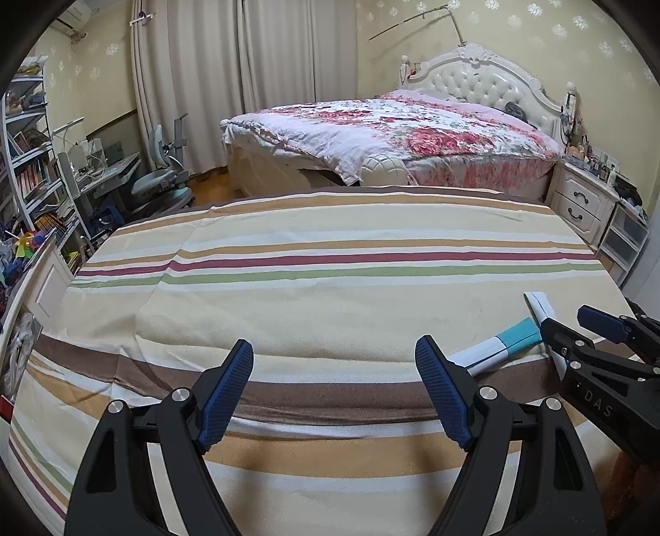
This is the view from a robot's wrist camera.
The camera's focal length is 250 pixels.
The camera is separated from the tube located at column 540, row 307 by 16.3 cm.
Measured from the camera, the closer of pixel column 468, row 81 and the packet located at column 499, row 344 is the packet located at column 499, row 344.
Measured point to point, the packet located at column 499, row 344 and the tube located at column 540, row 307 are 7.3 cm apart.
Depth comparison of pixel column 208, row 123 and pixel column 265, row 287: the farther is pixel column 208, row 123.
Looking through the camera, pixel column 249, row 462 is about 10.8 cm away.
